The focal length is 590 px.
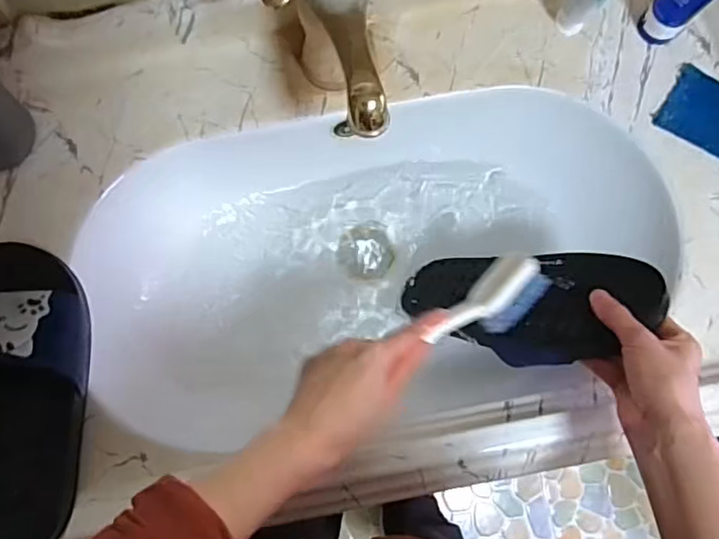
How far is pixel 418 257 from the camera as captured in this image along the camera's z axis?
0.65 meters

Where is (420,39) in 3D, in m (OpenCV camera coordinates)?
(0.061, -0.228, 0.588)

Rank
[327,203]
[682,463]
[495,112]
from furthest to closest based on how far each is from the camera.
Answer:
1. [327,203]
2. [495,112]
3. [682,463]

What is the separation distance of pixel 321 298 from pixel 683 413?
1.236 ft

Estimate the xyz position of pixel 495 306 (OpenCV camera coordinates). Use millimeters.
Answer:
(117, 32, 514)

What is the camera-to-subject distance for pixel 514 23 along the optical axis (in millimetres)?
588

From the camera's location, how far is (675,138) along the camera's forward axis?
0.56 metres

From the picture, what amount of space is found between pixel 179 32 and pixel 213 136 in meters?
0.10

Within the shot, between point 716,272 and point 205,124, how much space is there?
1.634ft

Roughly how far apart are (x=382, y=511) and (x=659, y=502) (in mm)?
897

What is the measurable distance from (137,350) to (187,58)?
285 millimetres

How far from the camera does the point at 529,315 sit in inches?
20.48

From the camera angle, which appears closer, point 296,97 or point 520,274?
point 520,274

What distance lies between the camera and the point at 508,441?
499 mm

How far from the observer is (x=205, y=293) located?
2.085 ft

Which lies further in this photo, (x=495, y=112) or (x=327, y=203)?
(x=327, y=203)

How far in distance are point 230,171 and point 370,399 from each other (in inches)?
12.43

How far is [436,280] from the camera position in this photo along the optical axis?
62.6 cm

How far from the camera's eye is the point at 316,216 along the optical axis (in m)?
0.68

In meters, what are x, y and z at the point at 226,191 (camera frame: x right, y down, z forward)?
(-0.144, -0.084, 0.642)

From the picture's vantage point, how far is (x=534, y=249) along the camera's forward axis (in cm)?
66.5

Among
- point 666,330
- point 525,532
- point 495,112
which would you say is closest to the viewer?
point 666,330

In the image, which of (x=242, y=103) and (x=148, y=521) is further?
(x=242, y=103)
